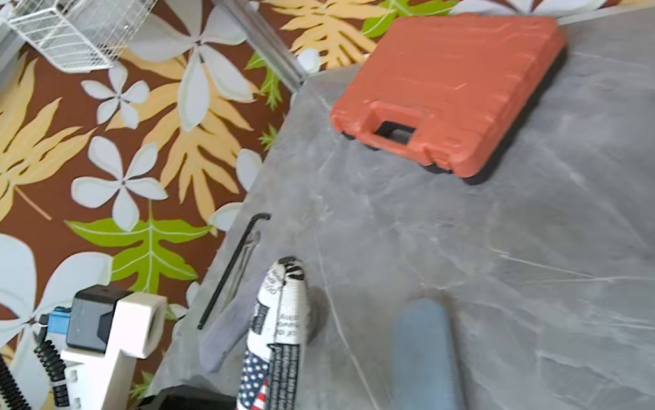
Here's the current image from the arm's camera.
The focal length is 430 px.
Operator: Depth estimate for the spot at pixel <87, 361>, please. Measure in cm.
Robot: 24.2 centimeters
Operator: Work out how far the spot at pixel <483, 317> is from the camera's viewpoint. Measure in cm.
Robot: 41.8 centimeters
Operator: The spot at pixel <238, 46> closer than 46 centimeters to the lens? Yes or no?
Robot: no
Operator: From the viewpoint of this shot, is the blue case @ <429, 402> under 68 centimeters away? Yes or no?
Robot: yes
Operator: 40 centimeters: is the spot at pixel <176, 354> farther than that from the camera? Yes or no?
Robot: yes
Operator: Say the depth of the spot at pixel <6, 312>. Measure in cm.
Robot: 59.5 centimeters
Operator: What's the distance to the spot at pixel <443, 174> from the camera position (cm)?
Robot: 53.7 centimeters
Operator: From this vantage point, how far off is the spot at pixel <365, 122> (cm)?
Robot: 59.5 centimeters
